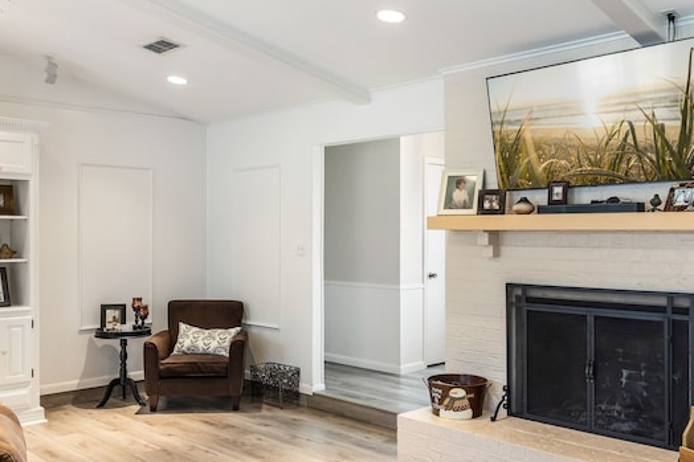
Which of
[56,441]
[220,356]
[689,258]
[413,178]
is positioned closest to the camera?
[689,258]

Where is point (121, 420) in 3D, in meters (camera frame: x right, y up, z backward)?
(-1.73, -1.45, -5.37)

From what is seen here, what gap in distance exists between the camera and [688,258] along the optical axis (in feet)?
11.7

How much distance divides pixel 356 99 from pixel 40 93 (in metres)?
2.68

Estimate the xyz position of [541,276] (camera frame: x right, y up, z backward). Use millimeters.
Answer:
(1149, -267, -4151)

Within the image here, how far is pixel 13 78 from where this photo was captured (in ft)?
18.6

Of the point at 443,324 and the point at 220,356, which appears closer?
the point at 220,356

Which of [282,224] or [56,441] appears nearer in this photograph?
[56,441]

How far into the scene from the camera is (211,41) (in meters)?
4.55

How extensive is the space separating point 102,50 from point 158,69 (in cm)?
43

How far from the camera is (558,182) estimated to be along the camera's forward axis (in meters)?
3.93

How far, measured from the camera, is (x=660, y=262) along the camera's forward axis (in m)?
3.65

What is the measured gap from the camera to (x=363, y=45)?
175 inches

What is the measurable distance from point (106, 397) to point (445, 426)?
308 centimetres

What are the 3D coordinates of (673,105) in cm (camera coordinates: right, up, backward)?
(161, 62, -346)

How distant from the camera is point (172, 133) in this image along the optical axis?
6.68 meters

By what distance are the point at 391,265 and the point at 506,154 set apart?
2.66 meters

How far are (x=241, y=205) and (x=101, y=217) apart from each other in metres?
1.24

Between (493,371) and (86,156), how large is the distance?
3.92 meters

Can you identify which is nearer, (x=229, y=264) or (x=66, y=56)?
(x=66, y=56)

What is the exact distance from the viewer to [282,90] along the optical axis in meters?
5.60

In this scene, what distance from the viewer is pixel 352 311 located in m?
6.94

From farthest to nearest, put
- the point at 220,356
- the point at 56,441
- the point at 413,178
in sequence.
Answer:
the point at 413,178 → the point at 220,356 → the point at 56,441
